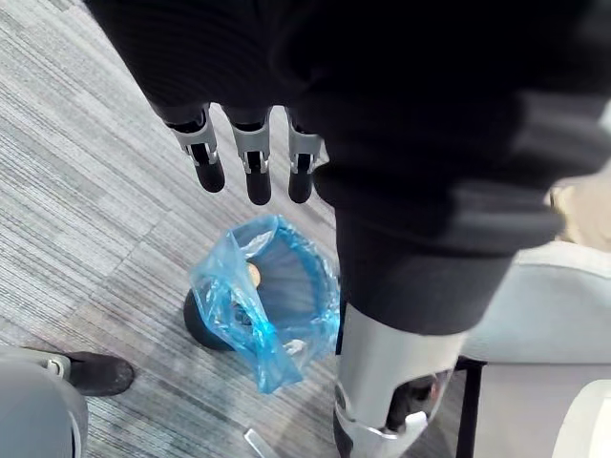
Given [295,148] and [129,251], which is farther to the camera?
[129,251]

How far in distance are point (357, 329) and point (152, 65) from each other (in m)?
0.086

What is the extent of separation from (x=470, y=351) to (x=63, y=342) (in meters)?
1.050

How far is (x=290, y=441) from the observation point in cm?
61.4

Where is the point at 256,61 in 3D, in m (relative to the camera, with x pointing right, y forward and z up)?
(-0.012, 0.061, 0.037)

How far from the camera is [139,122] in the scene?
629mm

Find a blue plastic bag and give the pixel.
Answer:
(221, 295)

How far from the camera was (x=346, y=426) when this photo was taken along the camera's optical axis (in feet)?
0.326

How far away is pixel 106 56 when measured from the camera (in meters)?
0.631

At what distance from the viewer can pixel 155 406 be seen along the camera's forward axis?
50.9 cm

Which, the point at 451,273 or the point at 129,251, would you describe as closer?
the point at 451,273

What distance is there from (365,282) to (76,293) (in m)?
0.593

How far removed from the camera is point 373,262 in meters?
0.068

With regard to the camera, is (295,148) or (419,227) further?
(295,148)

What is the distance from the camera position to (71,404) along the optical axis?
0.228 meters

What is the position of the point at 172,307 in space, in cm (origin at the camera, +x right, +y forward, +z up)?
(-27.4, 56.4, -13.5)

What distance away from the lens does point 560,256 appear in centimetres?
43.2

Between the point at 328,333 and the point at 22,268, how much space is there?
1.640 feet
